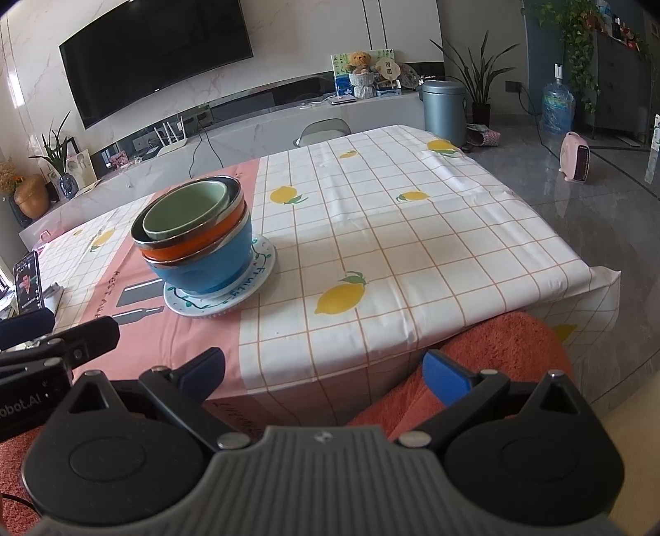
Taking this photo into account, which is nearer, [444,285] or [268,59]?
[444,285]

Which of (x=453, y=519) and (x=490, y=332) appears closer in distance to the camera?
(x=453, y=519)

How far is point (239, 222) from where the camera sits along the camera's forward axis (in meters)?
0.278

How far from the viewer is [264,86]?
5.094 ft

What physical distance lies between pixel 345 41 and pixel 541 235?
5.610 feet

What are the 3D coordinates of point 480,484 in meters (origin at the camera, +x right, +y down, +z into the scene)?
(0.027, 0.036, 0.040)

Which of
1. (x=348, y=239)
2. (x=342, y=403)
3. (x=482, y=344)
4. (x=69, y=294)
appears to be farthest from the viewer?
(x=69, y=294)

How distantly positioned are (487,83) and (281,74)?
1244mm

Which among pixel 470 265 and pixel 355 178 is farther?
pixel 355 178

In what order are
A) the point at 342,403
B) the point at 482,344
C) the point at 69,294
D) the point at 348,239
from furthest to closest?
the point at 69,294 → the point at 348,239 → the point at 342,403 → the point at 482,344

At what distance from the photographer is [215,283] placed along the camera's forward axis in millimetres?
296

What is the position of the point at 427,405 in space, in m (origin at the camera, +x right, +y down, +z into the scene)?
(0.081, 0.100, 0.219)

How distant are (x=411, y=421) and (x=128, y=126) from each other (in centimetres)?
213.5

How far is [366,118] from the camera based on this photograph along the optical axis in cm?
151.1

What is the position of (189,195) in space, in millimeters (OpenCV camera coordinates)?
(-150, -93, 314)

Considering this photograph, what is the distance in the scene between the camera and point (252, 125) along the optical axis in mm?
1474

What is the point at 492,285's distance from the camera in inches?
10.96

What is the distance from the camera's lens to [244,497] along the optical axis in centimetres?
4.0

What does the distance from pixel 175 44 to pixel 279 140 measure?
34.16 inches

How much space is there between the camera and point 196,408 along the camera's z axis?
67mm

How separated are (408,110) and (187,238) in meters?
1.643

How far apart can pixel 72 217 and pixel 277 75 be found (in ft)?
5.354

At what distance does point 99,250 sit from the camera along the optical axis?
1.705 ft
